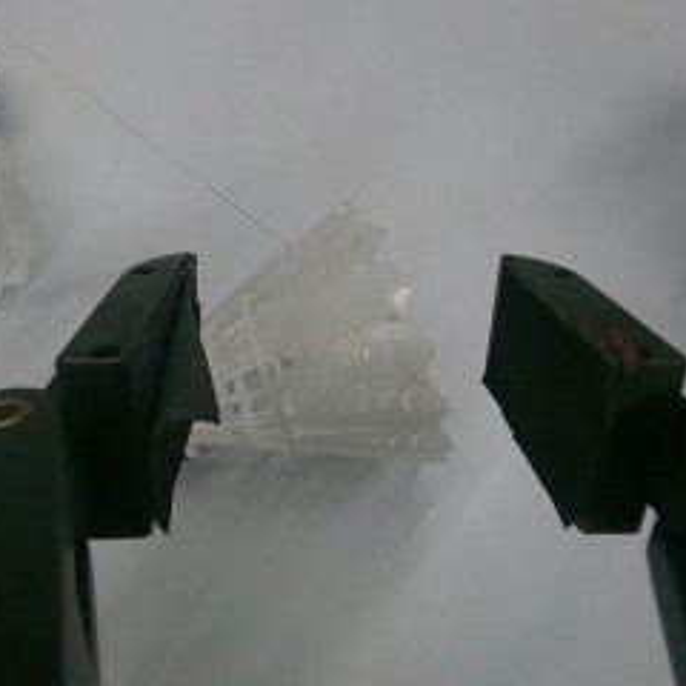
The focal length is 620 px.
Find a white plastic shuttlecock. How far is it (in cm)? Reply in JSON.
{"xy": [330, 361], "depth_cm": 12.1}
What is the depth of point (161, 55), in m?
0.204
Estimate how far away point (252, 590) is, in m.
0.147
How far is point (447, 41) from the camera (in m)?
0.226
